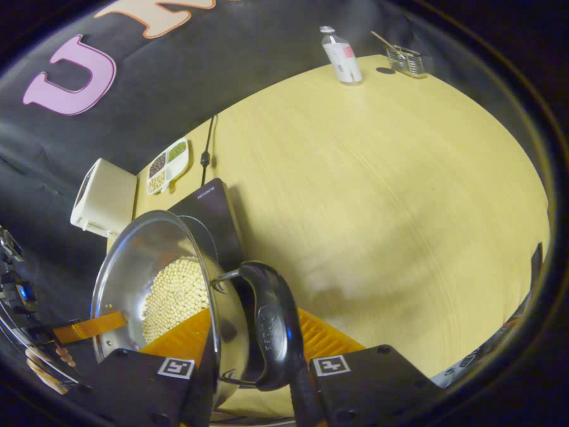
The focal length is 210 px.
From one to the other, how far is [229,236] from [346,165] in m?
0.213

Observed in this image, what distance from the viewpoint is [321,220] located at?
283mm

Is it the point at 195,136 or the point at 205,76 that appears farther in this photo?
the point at 195,136

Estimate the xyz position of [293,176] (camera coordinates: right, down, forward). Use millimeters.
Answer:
(16, -70, 331)

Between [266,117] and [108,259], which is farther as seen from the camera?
[266,117]

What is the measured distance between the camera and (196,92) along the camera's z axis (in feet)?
1.371

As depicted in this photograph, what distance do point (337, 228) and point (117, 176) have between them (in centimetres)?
63.4

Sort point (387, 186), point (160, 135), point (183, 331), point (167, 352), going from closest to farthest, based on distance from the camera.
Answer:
point (167, 352) → point (183, 331) → point (387, 186) → point (160, 135)

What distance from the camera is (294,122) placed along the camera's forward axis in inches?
15.17

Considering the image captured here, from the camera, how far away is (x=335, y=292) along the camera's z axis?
23.3 cm

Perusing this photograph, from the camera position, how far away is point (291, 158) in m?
0.348

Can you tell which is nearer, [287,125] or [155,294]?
[155,294]

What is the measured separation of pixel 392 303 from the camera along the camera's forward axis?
7.87 inches

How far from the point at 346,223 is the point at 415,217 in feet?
0.325

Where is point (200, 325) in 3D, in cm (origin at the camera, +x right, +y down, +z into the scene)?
(-5.0, 8.1, 10.3)

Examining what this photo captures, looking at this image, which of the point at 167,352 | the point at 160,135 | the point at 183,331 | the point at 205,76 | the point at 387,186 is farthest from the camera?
the point at 160,135

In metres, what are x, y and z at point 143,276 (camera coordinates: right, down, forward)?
(-0.193, 0.099, 0.219)

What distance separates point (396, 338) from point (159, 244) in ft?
1.071

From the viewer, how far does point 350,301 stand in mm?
221

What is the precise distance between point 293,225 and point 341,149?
166mm

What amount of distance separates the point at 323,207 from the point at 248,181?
0.151 m

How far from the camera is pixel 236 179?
14.77 inches

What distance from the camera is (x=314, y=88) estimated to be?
16.56 inches
